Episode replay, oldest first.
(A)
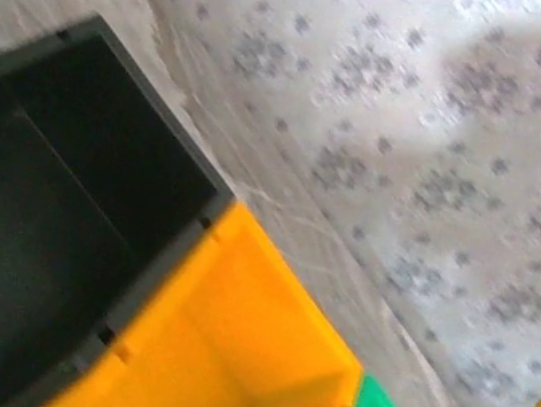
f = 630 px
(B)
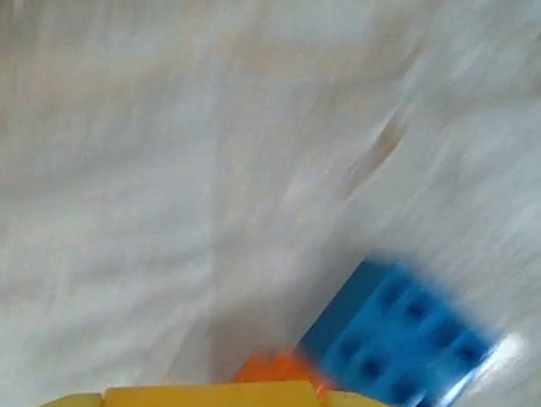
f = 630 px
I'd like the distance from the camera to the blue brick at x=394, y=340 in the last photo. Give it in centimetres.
Approximately 14.5 cm.
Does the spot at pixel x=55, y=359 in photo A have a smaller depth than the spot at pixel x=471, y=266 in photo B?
No.
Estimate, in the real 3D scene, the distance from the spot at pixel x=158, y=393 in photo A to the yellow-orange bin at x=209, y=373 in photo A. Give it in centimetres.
Approximately 4.2 cm.
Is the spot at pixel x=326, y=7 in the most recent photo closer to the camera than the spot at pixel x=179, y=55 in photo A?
Yes.
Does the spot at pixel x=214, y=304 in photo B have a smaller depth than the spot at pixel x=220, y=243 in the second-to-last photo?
Yes.
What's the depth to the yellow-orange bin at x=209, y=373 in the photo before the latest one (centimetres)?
Approximately 37.5 cm.
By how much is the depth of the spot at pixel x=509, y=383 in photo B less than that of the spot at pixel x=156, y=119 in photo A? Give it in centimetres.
14.6 cm.
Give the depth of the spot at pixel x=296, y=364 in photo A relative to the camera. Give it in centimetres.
Approximately 36.4 cm.
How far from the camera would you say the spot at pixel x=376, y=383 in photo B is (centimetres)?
Approximately 14.4 cm.
